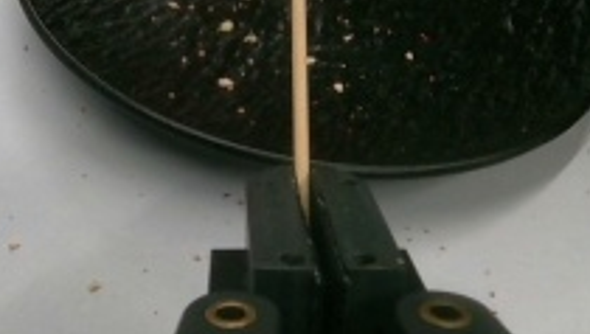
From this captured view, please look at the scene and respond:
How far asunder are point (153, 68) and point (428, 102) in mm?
83

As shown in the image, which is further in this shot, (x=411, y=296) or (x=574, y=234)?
(x=574, y=234)

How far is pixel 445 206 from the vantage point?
18.4 centimetres

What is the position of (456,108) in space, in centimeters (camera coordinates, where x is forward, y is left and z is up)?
(19.0, -4.8, 1.8)

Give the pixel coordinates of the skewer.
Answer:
(299, 18)

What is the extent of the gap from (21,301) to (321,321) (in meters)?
0.091

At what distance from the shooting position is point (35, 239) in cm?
15.2

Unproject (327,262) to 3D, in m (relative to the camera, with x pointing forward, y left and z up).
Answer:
(0.084, -0.004, -0.013)

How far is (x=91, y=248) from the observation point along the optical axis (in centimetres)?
15.3

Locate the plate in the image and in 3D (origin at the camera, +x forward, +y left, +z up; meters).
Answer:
(459, 57), at (0.212, -0.054, 0.037)

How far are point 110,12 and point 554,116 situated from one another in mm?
138

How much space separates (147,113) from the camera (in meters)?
0.154

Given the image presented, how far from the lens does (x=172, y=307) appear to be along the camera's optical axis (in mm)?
147

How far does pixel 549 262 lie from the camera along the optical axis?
0.581ft

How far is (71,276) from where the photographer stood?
0.147 m

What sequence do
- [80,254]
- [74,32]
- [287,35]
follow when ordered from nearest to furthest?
1. [80,254]
2. [74,32]
3. [287,35]

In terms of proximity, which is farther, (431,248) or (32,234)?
(431,248)

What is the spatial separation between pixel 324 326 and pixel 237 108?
0.099 m

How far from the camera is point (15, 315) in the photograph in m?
0.138
